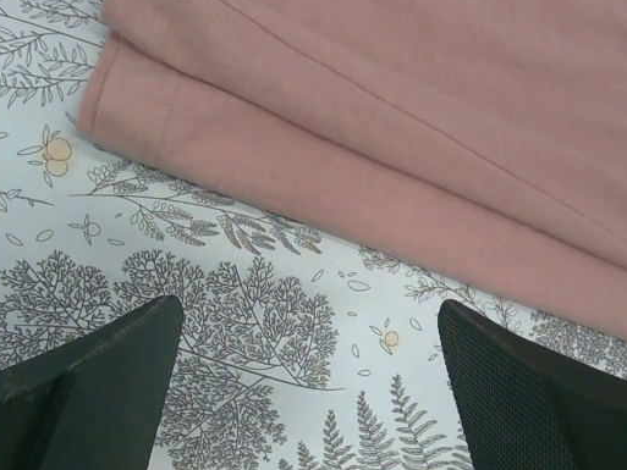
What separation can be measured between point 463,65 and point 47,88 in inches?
7.57

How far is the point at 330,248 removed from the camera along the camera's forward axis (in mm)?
229

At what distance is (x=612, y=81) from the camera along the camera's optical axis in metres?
0.257

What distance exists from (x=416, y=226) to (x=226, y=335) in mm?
105

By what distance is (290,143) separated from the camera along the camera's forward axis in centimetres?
22.2

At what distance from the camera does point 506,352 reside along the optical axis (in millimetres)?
98

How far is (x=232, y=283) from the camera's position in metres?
0.220

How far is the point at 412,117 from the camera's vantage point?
0.234 meters

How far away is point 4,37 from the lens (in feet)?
0.652

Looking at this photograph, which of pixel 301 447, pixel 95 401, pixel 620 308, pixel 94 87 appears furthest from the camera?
pixel 620 308

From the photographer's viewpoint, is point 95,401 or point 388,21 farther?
point 388,21

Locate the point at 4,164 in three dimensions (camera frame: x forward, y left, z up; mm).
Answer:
(199, 130, 30)

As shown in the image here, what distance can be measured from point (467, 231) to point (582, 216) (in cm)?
6.7

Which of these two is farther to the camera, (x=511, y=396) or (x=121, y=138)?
(x=121, y=138)

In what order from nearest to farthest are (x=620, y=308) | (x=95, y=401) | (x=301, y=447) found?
(x=95, y=401), (x=301, y=447), (x=620, y=308)

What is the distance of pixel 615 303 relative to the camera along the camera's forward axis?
0.850 feet

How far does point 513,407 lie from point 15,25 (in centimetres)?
23.0

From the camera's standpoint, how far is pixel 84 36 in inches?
8.06

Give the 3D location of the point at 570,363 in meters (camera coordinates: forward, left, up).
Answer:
(0.092, -0.050, -0.025)

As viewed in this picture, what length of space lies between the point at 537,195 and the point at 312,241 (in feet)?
0.396

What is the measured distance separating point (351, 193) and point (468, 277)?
0.074 meters

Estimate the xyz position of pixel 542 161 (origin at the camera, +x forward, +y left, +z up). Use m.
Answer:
(0.249, -0.118, 0.038)
